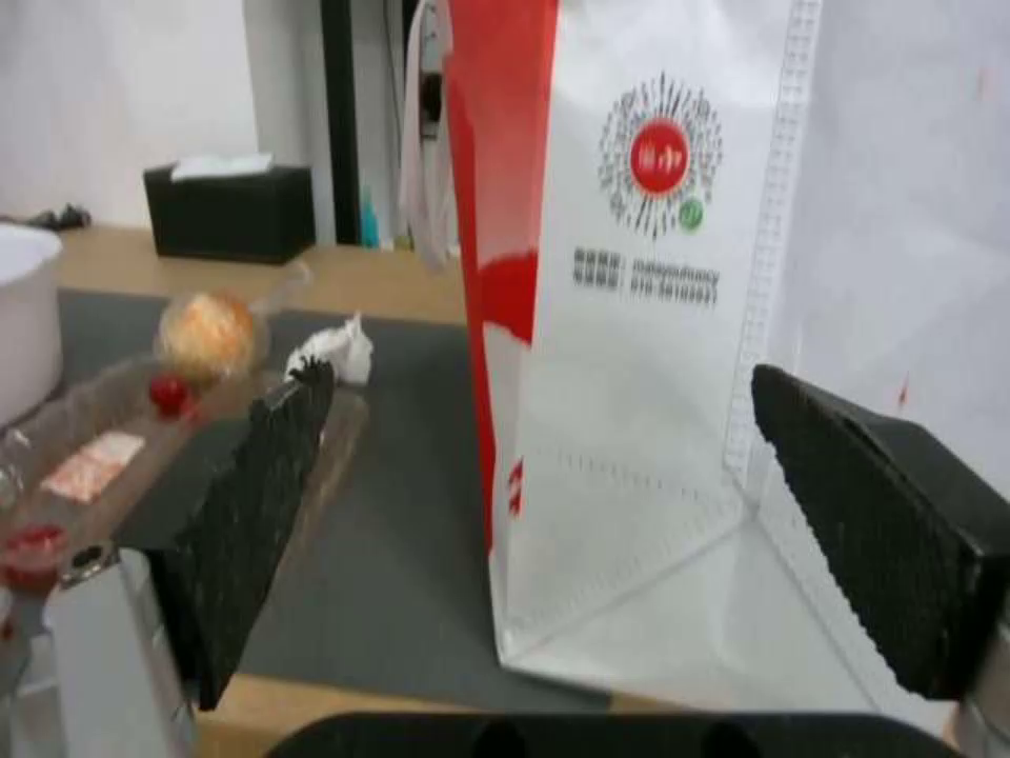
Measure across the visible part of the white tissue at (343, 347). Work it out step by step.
Actual size ≈ 6.5 cm
Opposite edges: (304, 342), (371, 351)
Apparent size = √((371 − 304)² + (351 − 342)²) = 68 px
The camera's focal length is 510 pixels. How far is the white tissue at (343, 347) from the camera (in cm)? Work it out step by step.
Distance = focal length × actual size / apparent size = 510 × 6.5 / 68 = 48.8 cm
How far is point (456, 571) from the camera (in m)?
0.321
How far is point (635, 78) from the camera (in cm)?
19.8
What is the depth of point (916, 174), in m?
0.176
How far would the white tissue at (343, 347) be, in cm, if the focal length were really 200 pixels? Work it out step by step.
Distance = focal length × actual size / apparent size = 200 × 6.5 / 68 = 19.1 cm
